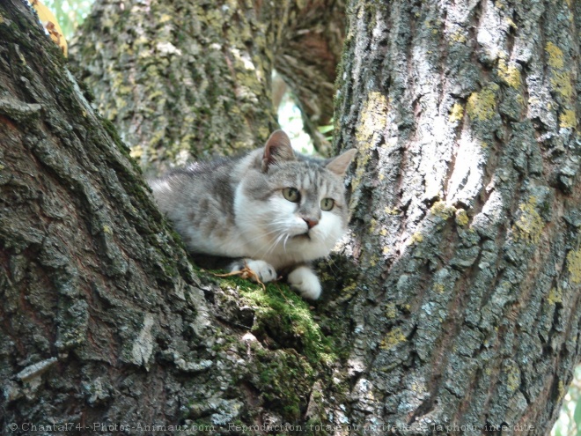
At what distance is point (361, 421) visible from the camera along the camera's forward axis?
261 cm

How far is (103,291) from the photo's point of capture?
2236 mm

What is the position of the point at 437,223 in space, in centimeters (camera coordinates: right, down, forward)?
(69, 2, 300)

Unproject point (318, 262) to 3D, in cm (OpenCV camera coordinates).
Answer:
(16, 25, 366)

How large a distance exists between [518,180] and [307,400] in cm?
145

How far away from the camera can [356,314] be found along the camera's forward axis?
2963 millimetres

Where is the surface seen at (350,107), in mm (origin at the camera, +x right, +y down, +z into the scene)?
(351, -645, 3684)

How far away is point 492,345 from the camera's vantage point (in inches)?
110

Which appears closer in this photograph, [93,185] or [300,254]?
[93,185]

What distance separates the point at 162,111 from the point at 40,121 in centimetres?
251

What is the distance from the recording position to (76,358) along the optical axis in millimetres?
2156

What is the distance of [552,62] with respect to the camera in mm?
3215

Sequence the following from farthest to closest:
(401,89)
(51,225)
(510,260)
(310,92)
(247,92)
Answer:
(310,92)
(247,92)
(401,89)
(510,260)
(51,225)

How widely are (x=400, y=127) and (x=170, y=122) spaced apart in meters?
1.92

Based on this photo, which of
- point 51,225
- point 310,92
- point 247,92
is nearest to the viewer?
point 51,225

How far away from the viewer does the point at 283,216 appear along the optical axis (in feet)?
12.1

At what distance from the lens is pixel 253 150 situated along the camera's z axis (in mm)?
4316

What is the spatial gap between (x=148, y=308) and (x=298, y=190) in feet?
5.67

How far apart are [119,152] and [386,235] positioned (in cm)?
137

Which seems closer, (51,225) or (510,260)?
(51,225)

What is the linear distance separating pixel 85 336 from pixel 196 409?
47cm

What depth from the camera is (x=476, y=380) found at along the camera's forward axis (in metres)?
2.73
